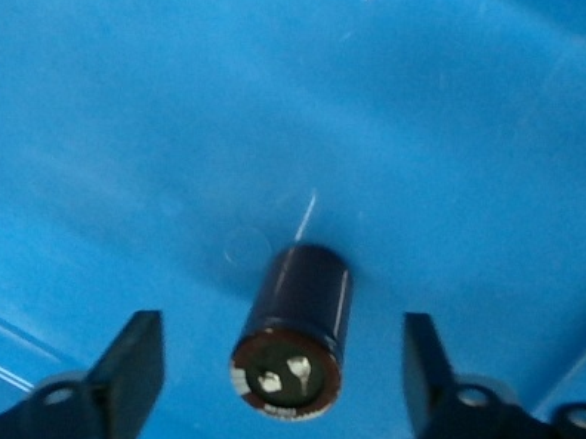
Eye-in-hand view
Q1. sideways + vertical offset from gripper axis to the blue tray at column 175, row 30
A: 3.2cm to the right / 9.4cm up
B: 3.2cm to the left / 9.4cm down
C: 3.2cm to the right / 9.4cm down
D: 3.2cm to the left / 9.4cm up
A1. D

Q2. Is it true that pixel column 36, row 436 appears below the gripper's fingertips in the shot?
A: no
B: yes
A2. B

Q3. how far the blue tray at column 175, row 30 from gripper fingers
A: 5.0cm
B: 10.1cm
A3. B

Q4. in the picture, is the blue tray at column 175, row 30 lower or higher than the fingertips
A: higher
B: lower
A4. A

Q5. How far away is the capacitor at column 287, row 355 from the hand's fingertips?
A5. 2.1cm.

